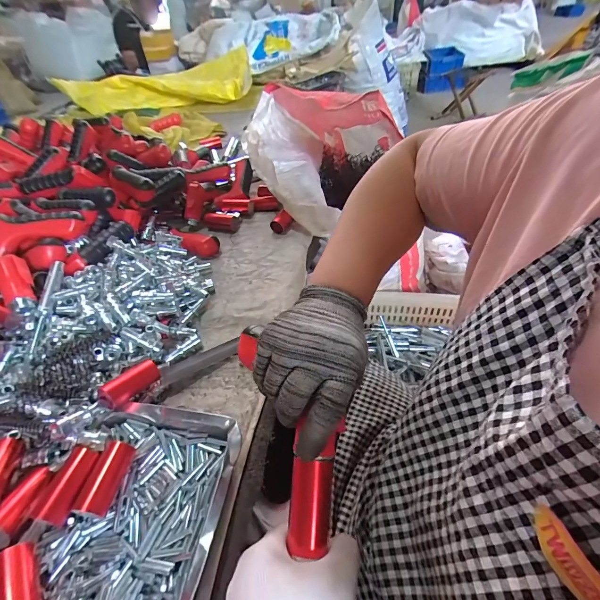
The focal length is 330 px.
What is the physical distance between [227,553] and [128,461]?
5.02 inches

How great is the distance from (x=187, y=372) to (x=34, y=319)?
0.222 metres

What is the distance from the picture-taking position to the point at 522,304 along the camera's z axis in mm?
202

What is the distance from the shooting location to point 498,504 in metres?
0.171

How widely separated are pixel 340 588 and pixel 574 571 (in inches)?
5.04

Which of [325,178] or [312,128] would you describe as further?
[325,178]

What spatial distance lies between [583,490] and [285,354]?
17.0 cm

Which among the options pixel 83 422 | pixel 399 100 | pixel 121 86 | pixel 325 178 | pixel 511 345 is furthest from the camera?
pixel 399 100

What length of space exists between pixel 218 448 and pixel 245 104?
144.0cm

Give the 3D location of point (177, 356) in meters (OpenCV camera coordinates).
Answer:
(-0.164, 0.076, 0.439)

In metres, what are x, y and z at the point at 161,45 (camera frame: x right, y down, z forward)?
(-0.728, -1.337, 1.724)

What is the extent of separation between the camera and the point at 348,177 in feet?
3.246

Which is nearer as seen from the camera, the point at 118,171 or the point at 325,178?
the point at 118,171

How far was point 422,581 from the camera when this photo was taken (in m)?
0.228

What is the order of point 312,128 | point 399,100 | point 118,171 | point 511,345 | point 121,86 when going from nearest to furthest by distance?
point 511,345
point 118,171
point 312,128
point 121,86
point 399,100

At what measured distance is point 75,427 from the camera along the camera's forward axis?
1.070 feet

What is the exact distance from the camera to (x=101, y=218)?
0.583 metres

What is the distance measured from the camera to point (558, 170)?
0.201 meters

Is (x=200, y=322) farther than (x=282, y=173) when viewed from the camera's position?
No

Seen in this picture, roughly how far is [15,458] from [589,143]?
554 mm

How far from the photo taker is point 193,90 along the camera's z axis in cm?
138.8

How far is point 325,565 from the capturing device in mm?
212

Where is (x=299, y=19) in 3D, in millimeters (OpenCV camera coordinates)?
(-3, -1336, 1558)
